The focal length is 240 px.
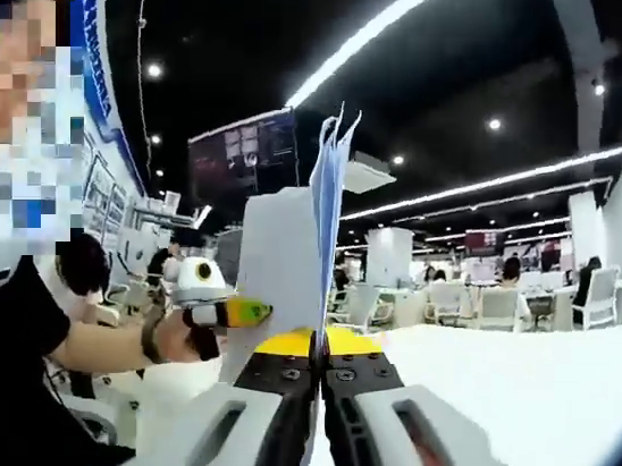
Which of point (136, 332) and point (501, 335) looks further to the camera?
point (501, 335)

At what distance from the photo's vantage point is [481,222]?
509.7cm

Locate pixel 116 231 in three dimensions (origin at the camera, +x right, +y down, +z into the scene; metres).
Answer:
(-3.320, 0.026, 3.078)

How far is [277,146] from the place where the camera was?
2.791 ft

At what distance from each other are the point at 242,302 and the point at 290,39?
234.6cm

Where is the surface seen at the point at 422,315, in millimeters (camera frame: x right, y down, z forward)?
(1689, 1283, 3212)

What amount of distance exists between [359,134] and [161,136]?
3221 millimetres

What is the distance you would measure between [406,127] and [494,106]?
1236mm

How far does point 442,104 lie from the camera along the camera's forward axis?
2.19 metres

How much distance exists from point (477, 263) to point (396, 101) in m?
2.26

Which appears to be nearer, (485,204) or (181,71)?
(181,71)

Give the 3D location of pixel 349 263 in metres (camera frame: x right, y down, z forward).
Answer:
(0.857, 0.698, 5.344)

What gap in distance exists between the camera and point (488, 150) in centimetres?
268.2

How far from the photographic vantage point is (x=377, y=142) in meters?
3.16

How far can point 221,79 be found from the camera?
218.8 cm

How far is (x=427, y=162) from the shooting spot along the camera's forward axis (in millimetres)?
3405

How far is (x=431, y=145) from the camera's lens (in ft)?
9.73

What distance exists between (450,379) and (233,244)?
87.3cm

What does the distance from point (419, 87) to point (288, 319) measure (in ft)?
8.93

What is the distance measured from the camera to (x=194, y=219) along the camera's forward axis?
4526 mm

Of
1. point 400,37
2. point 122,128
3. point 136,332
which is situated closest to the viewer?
point 136,332

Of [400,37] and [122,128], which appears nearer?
[400,37]

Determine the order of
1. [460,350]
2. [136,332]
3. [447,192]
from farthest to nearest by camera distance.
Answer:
[447,192]
[460,350]
[136,332]
